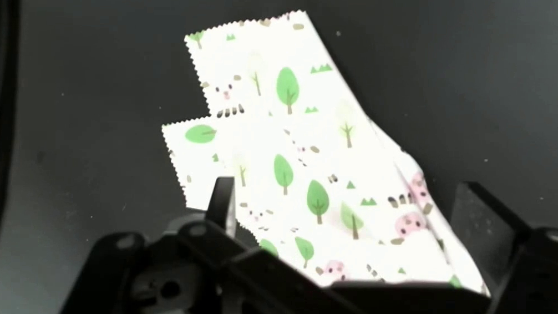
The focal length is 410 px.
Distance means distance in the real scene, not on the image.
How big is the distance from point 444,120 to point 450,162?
2.4cm

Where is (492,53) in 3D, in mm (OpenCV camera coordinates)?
(103, -50, 198)

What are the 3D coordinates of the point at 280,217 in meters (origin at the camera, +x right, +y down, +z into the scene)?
(0.001, 0.038, 0.254)

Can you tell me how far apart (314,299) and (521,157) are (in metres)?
0.180

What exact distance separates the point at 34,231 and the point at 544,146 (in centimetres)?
34.0

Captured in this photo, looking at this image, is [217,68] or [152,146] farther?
[152,146]

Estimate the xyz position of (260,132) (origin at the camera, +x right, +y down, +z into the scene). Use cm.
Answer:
(-1.1, -1.4, 23.6)

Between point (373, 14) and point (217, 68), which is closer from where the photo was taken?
point (373, 14)

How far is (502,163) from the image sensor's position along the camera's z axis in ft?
0.714

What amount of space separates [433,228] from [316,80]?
11.0cm

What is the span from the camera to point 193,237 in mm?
112

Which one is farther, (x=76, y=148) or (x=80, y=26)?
(x=76, y=148)

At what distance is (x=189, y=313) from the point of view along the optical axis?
115mm

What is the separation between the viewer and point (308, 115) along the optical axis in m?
0.226

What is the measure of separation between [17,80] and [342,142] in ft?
0.681

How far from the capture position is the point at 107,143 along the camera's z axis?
0.855 ft

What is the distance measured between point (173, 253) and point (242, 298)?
0.098 ft

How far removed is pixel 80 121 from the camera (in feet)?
0.847

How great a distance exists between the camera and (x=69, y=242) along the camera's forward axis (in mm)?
303

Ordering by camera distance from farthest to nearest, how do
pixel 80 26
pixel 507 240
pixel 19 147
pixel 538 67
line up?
pixel 19 147
pixel 80 26
pixel 538 67
pixel 507 240

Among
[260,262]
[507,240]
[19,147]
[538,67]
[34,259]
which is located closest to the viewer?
[260,262]

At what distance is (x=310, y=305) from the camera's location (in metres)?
0.080

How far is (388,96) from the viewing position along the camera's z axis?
215mm
